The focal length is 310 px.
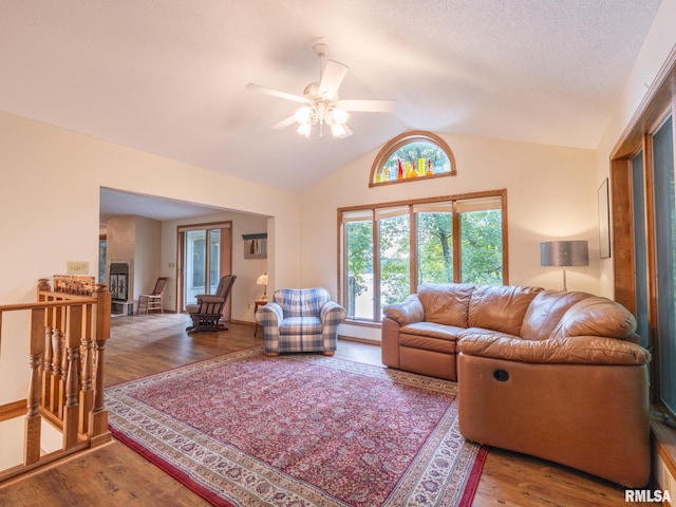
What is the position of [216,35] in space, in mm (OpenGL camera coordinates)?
(-946, 1691, -2379)

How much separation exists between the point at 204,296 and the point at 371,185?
3.51 metres

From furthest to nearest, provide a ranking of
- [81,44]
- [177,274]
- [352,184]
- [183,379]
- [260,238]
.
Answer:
[177,274] > [260,238] > [352,184] > [183,379] > [81,44]

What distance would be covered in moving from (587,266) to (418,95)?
262cm

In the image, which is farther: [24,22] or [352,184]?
[352,184]

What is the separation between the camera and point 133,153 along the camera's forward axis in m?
3.40

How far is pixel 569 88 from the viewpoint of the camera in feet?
7.71

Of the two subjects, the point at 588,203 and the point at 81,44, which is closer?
the point at 81,44

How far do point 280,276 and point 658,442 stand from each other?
452cm

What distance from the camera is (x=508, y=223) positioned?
152 inches

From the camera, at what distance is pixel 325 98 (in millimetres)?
2486

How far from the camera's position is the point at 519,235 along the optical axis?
3.80m

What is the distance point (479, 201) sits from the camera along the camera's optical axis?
4.10 metres

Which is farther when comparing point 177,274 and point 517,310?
point 177,274

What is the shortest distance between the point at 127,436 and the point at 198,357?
1.85 m

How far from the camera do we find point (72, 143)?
2.96 m

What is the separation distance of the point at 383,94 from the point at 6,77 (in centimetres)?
325

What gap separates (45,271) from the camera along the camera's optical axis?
9.13ft

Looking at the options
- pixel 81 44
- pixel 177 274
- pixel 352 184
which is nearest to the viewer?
pixel 81 44

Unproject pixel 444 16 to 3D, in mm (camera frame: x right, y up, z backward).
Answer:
(661, 1477, -1912)

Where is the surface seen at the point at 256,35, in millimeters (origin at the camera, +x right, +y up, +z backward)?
(-652, 1738, -2445)

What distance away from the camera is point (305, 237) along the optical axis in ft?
18.3

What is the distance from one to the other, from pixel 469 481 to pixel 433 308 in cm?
227
